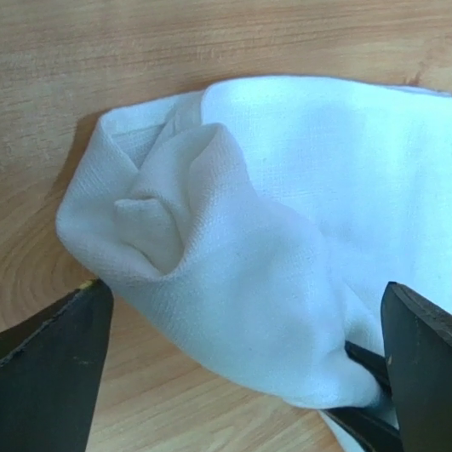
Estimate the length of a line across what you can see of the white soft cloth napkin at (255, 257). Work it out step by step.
Actual span ≈ 11.0 cm
Edge pixels: (242, 384), (274, 76)
Span in pixels = √((274 − 242)² + (384 − 76)²) = 310 px
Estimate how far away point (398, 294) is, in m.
0.137
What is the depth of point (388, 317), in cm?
14.3
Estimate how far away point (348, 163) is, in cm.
23.8
